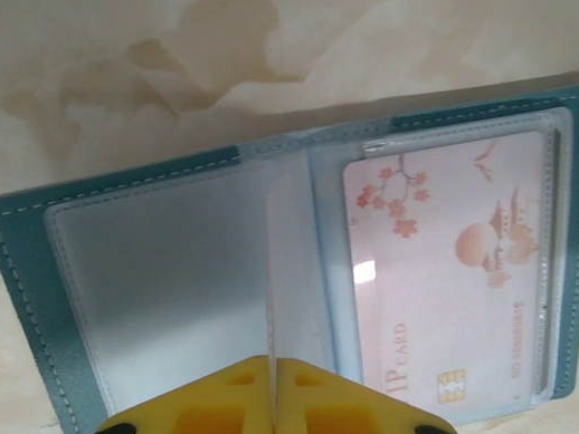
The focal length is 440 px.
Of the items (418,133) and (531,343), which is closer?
(418,133)

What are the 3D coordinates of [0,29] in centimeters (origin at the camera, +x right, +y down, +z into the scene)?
(-7.3, -4.7, 10.7)

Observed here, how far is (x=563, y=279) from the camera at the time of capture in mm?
138

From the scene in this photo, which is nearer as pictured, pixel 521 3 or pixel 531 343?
pixel 521 3

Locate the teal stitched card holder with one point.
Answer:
(24,271)

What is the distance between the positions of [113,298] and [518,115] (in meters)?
0.126

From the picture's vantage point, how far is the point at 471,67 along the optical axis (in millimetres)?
121

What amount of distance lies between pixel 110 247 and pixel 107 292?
0.046ft

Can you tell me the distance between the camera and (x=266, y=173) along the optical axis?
12.1cm

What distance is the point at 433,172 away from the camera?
124 millimetres

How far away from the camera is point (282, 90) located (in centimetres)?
11.8

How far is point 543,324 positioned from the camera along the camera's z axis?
0.142 meters

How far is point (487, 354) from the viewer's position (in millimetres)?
142

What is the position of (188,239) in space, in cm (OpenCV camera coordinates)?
(-2.9, 0.6, 12.3)

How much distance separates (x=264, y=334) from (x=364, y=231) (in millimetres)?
43

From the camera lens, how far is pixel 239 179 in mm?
121

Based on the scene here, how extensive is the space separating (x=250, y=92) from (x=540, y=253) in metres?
0.098
